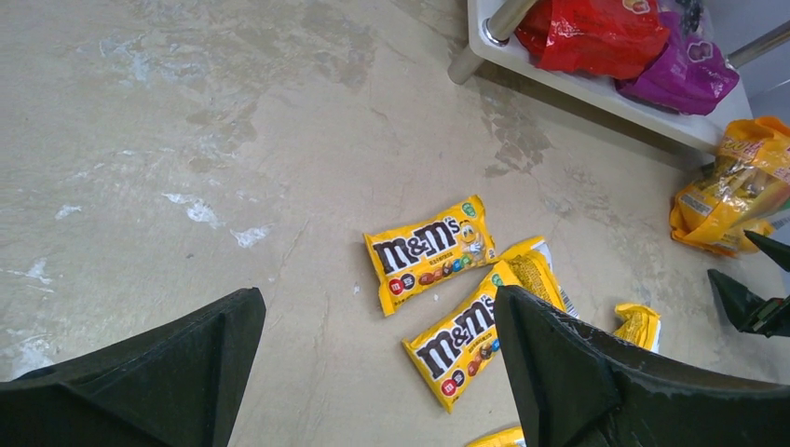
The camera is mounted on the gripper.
Measured against the claw, the red pouch located at (596,36) lies right.
Centering the tool tip on the flipped packet located at (420,251) calls for a sideways translation of 0.024 m right.
The lateral move that lines the hand up with the purple pouch located at (684,83) is 0.304 m right.
